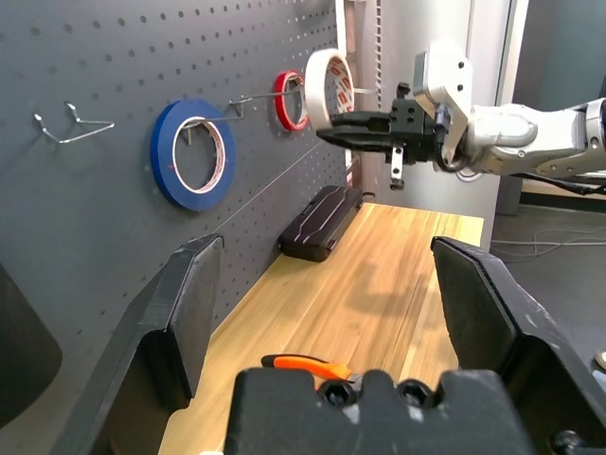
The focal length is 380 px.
Which of the two, the spot at pixel [282, 188] or the spot at pixel [133, 47], is further from the camera?
The spot at pixel [282, 188]

Can you tell me whether the spot at pixel [577, 207] or the spot at pixel [149, 46] is closer to the camera?
The spot at pixel [149, 46]

Distance of the spot at pixel [182, 219] from the lens?
16.0 inches

What is the depth value of the spot at pixel [570, 295]?
48.4 inches

